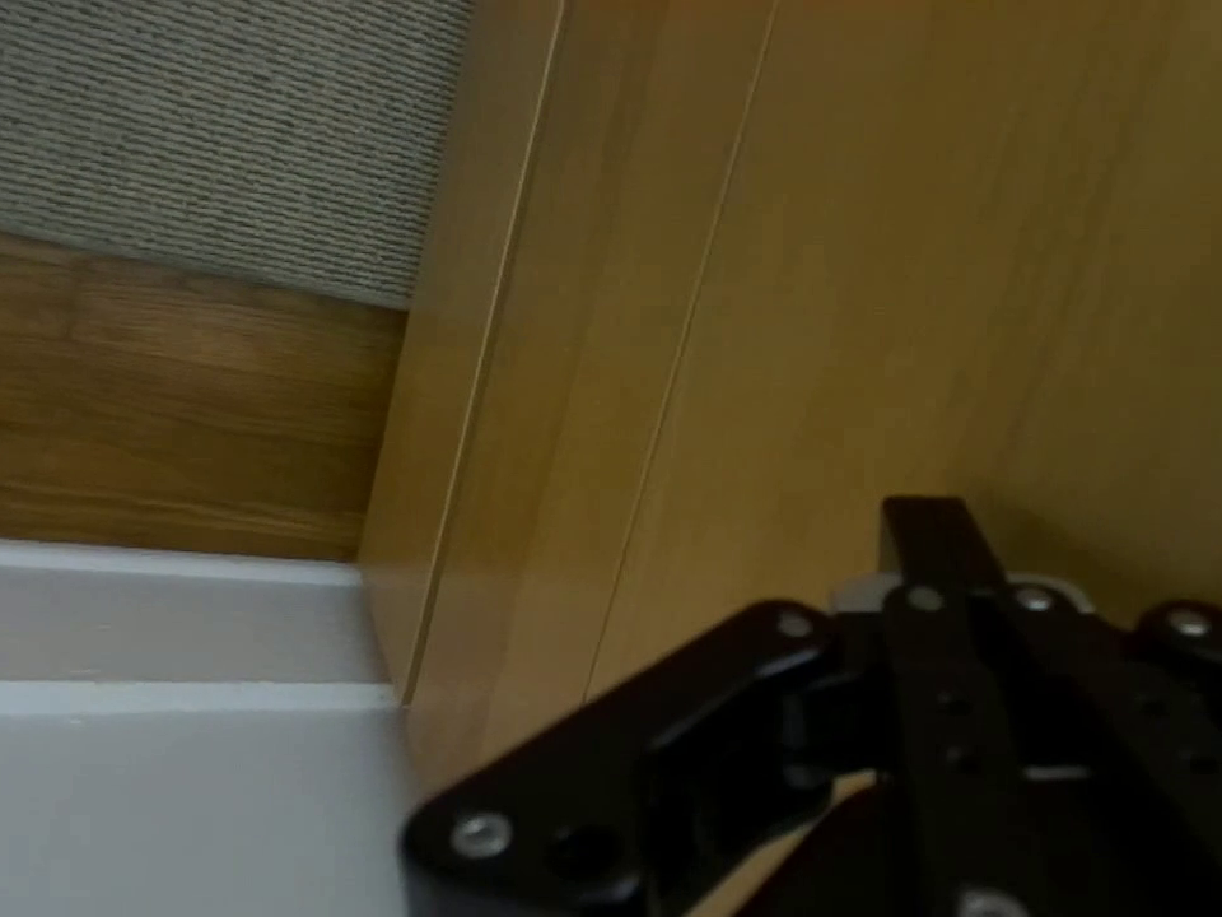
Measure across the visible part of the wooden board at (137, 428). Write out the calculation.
True size ≈ 20.5 cm
Edge pixels: (117, 544), (166, 269)
Apparent size = √((166 - 117)² + (544 - 269)²) = 279 px
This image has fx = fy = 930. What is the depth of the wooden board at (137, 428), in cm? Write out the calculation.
Depth = focal length · true size / apparent size = 930 · 20.5 / 279 = 68.3 cm
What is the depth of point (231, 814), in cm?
51.5
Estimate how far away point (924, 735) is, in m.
0.092
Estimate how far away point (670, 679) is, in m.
0.108
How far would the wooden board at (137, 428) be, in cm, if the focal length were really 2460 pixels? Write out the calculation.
Depth = focal length · true size / apparent size = 2460 · 20.5 / 279 = 180.8 cm
